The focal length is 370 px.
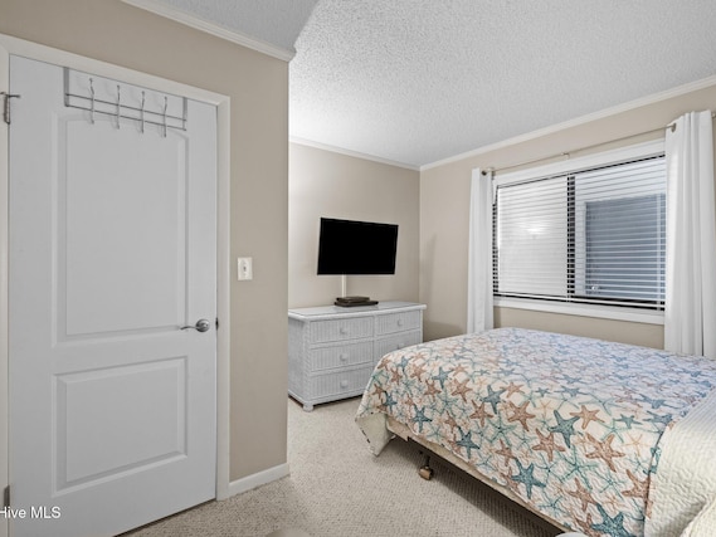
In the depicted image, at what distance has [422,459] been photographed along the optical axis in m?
2.35

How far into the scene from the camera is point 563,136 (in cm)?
331

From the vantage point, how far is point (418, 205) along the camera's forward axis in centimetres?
464

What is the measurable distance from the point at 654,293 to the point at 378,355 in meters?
2.28

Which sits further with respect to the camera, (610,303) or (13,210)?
(610,303)

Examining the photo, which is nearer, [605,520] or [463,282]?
[605,520]

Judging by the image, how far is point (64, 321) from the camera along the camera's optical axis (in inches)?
59.8

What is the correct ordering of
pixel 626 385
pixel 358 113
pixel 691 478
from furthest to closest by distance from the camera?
pixel 358 113 → pixel 626 385 → pixel 691 478

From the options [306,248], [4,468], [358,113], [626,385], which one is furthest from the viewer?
[306,248]

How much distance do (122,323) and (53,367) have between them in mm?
296

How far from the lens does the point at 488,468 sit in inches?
69.1

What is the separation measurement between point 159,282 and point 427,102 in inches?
90.2

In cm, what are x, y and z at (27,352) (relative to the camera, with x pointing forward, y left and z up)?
(144, 134, -34)

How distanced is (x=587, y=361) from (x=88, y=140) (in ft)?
9.24

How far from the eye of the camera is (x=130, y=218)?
5.43 feet

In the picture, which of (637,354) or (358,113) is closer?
(637,354)

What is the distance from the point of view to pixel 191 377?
5.99 ft

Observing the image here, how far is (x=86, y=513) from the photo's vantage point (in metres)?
1.58

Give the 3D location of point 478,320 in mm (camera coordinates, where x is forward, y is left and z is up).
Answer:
(3811, -1242, -531)

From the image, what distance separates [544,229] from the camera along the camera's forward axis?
353 cm

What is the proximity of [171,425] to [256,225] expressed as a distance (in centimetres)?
110

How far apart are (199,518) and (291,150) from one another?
3.04 metres

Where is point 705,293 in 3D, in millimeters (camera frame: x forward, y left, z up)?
(2483, -2294, -166)
